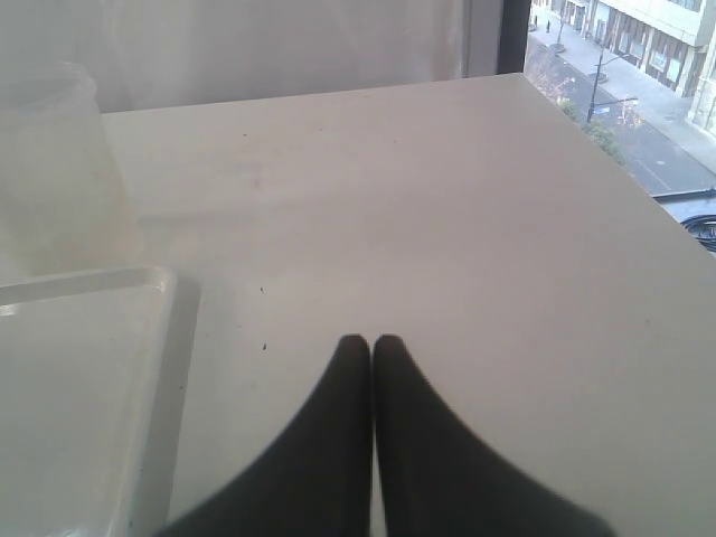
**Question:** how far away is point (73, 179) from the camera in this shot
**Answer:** 16 inches

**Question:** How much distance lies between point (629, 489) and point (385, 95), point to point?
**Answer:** 23 inches

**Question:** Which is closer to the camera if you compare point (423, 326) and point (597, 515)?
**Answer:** Point (597, 515)

